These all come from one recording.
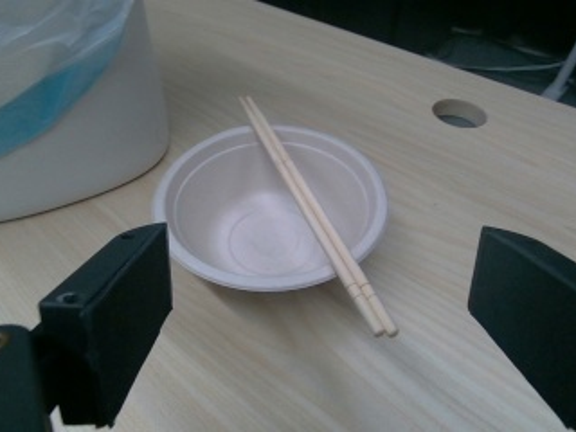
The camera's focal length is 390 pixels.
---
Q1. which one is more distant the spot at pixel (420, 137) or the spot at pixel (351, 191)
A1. The spot at pixel (420, 137).

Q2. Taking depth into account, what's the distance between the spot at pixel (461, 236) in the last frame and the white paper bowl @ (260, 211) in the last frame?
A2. 13.8 centimeters.

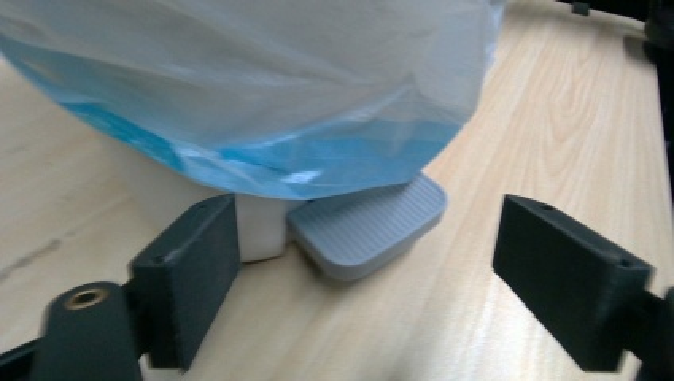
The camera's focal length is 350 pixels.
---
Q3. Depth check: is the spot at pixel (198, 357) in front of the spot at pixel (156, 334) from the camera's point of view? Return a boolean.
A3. False

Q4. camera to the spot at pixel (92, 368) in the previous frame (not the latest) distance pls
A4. 6.4 centimeters.

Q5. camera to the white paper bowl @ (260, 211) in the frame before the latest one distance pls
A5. 27.6 centimeters.

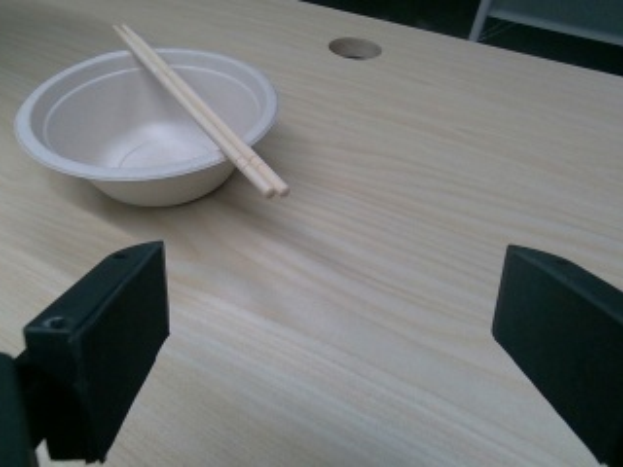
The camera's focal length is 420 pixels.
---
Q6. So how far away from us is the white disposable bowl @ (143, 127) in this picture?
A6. 26.9 centimeters.

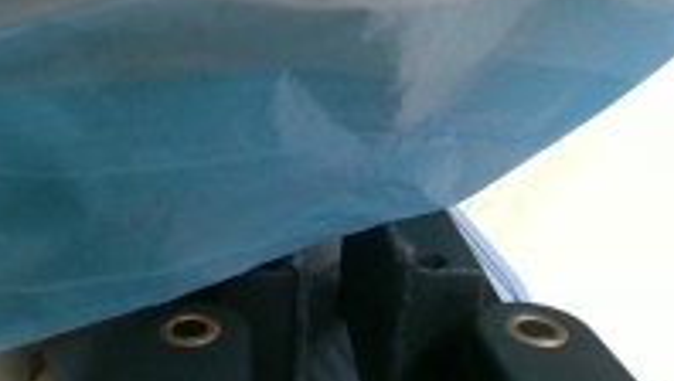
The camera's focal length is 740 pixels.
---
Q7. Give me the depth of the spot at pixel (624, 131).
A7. 15.7 centimeters.

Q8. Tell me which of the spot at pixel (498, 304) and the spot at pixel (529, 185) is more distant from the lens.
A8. The spot at pixel (529, 185).

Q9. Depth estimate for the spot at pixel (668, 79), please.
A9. 16.8 centimeters.

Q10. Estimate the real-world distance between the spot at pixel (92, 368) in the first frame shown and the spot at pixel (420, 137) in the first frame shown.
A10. 32.9 centimeters.

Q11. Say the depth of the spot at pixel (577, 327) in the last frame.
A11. 7.4 centimeters.

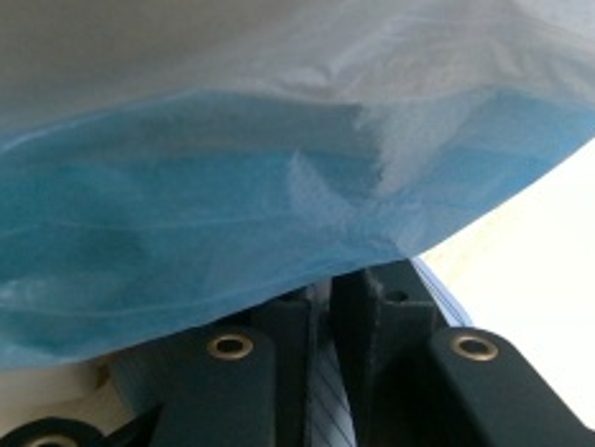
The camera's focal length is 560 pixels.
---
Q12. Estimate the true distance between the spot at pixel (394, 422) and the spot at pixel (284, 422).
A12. 1.6 centimeters.

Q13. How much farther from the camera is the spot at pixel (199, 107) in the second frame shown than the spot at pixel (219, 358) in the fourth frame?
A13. 3.1 centimeters.

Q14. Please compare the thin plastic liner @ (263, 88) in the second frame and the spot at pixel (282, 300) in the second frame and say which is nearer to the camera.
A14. The thin plastic liner @ (263, 88) in the second frame.

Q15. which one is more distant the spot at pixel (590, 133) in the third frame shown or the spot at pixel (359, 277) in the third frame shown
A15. The spot at pixel (590, 133) in the third frame shown.

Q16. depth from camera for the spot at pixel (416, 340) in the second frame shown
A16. 14.3 centimeters.

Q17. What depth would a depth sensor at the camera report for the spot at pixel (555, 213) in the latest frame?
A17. 15.2 centimeters.

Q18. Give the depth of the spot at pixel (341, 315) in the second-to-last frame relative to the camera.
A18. 9.9 centimeters.

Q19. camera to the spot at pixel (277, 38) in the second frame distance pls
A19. 9.0 centimeters.

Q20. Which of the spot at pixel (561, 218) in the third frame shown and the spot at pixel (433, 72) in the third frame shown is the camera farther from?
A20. The spot at pixel (433, 72) in the third frame shown.

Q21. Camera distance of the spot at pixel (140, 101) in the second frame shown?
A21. 9.3 centimeters.

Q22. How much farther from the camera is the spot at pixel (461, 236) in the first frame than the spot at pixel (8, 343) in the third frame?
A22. 9.9 centimeters.

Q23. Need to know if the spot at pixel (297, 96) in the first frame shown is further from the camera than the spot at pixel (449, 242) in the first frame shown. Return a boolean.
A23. True

